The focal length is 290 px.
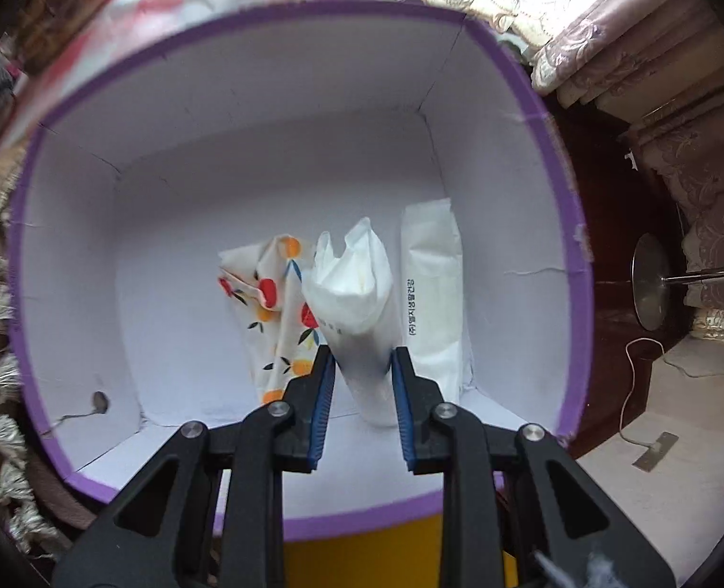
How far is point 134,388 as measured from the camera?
17.4 cm

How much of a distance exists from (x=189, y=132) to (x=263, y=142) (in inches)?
2.19

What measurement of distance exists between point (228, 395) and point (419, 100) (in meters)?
0.247

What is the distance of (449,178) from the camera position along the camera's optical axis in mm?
191

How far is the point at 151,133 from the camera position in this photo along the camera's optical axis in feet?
0.434

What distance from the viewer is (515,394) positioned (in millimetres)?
164

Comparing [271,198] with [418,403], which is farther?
[271,198]

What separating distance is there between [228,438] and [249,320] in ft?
0.408

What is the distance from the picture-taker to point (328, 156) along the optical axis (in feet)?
0.618

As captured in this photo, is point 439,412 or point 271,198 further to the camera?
point 271,198

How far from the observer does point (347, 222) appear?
0.606 feet

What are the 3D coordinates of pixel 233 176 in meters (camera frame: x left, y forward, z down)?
(0.093, 0.186, -0.084)

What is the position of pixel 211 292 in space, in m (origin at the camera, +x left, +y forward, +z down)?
(0.105, 0.184, 0.000)

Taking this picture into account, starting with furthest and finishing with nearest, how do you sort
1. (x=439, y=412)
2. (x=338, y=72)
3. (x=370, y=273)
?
(x=338, y=72) > (x=370, y=273) > (x=439, y=412)

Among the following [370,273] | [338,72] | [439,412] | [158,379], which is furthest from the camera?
[158,379]

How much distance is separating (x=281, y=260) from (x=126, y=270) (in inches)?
5.18

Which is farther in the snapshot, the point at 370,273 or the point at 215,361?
the point at 215,361

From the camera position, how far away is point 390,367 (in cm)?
12.1

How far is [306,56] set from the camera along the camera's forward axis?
115mm

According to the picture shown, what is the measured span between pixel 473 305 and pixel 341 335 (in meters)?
0.128

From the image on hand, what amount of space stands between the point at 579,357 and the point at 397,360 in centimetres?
9.8

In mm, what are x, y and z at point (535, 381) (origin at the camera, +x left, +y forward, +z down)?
(-104, 148, 53)

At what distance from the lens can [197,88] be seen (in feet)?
0.374
